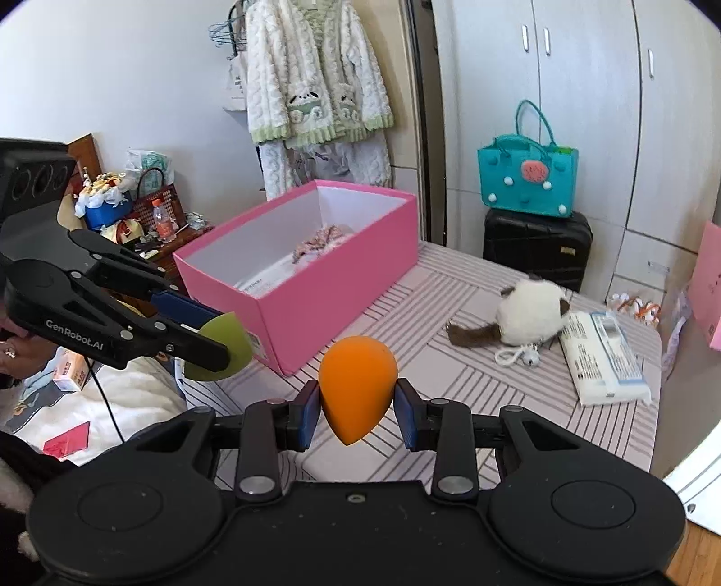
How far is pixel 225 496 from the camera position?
2.12 inches

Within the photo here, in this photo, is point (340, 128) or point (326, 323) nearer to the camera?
point (326, 323)

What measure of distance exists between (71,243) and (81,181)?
129.5cm

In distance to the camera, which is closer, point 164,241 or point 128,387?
point 128,387

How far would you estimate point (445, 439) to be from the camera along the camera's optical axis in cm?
7.6

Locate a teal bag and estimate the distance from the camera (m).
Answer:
[527, 180], 0.838 m

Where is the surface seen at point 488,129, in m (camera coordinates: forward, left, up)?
(0.973, -0.462, 0.635)

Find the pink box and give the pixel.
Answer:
(343,280)

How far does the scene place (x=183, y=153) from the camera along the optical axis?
1.307 metres

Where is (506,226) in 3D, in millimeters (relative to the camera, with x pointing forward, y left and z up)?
(933, -462, 264)

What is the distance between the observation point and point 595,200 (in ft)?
2.891

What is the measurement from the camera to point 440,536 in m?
0.044

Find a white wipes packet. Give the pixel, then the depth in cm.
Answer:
(604, 356), 29.5 cm

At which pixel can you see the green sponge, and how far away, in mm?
(239, 343), 210 mm

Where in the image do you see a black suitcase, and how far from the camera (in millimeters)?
(536, 244), 901 millimeters

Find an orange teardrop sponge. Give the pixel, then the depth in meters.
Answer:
(356, 388), 0.133 meters

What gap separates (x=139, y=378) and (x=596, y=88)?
1.547 meters

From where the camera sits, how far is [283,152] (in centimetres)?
108.1

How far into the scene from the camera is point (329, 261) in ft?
1.141

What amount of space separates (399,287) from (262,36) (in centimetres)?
99.4

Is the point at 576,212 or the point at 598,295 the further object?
the point at 598,295

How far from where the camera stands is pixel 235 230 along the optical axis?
18.34 inches

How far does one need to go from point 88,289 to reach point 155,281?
0.066m
